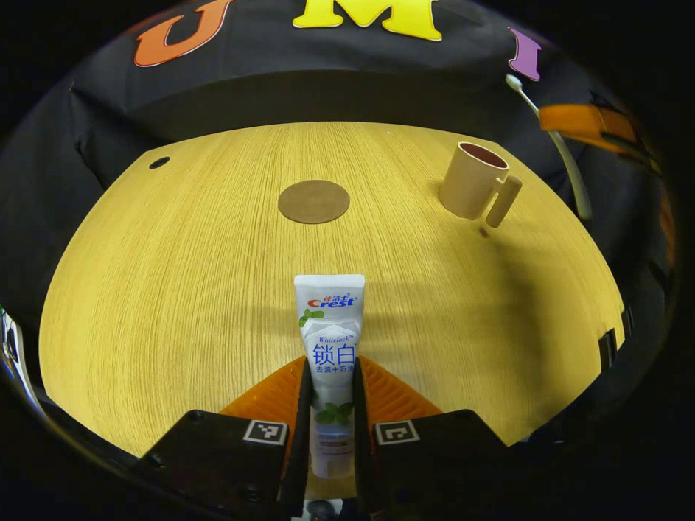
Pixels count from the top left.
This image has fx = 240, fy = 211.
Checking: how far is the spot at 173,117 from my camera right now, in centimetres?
45.0 centimetres

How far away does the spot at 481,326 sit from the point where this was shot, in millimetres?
215 millimetres

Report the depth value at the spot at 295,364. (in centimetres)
12.8 centimetres

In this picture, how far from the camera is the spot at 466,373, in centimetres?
18.2 centimetres

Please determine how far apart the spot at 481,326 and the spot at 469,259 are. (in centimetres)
10.0 centimetres

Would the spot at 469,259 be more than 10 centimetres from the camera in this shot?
Yep

